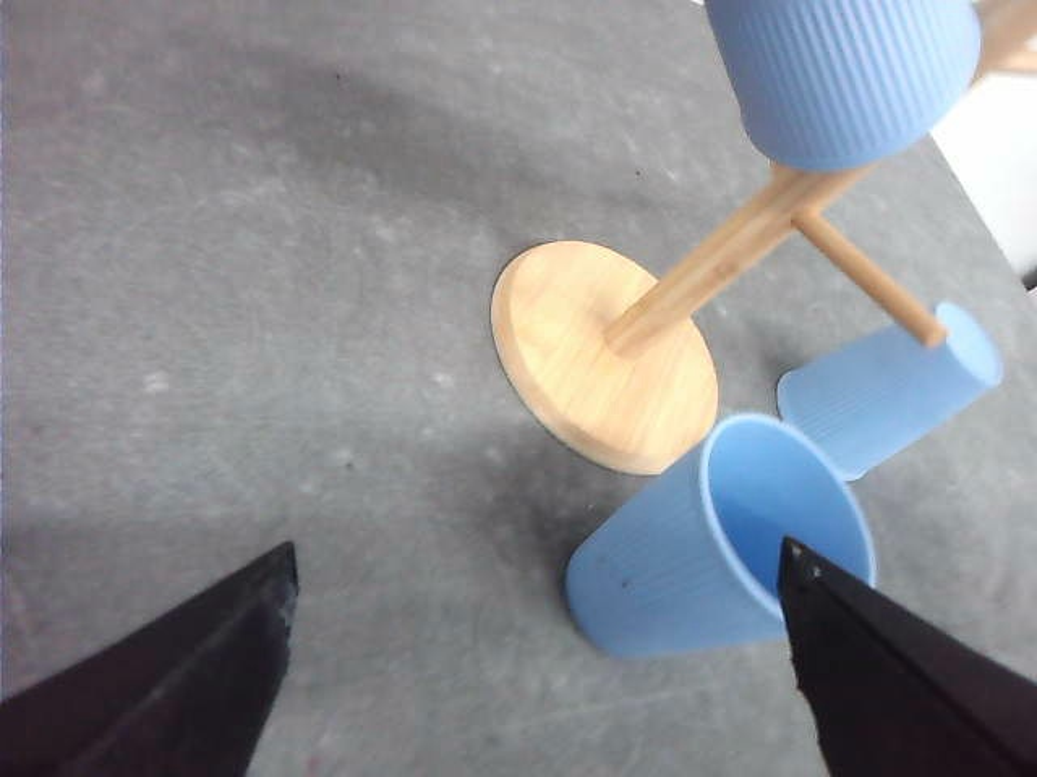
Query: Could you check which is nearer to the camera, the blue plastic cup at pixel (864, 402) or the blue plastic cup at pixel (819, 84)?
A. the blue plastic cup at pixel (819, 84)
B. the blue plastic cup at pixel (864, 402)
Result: A.
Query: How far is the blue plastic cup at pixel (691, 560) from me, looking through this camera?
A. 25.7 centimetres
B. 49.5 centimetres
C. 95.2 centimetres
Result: A.
